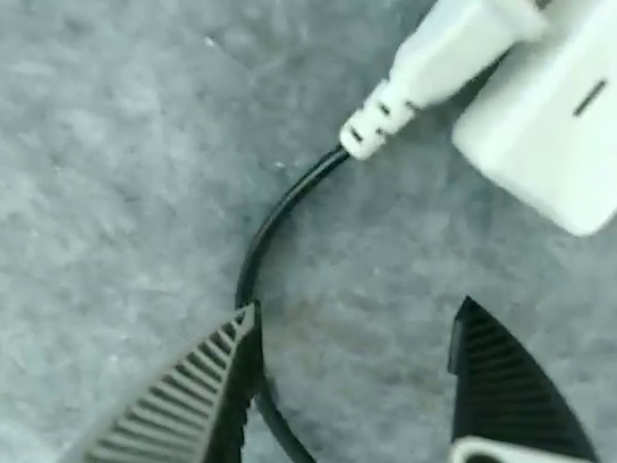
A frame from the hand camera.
- distance camera the spot at (225, 17)
A) 9.3 cm
B) 19.8 cm
- A)
- Is it more than 16 cm from the camera to the spot at (397, 22)?
A) No
B) Yes
- A)
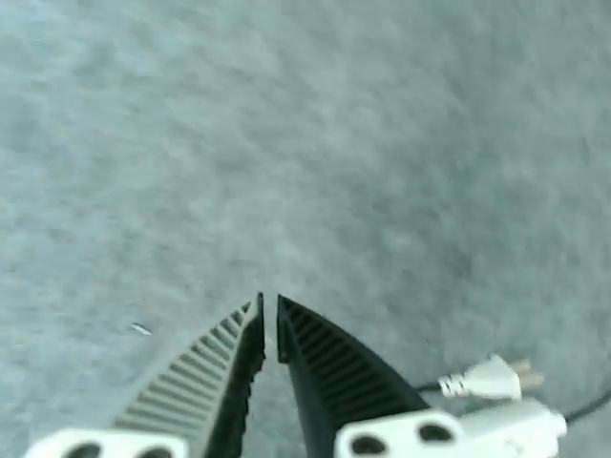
- distance camera the spot at (576, 181)
A) 40.6 cm
B) 19.8 cm
C) 83.2 cm
D) 9.6 cm
- B)
- Is it more than 30 cm from the camera to the spot at (161, 154)?
A) Yes
B) No
- B)
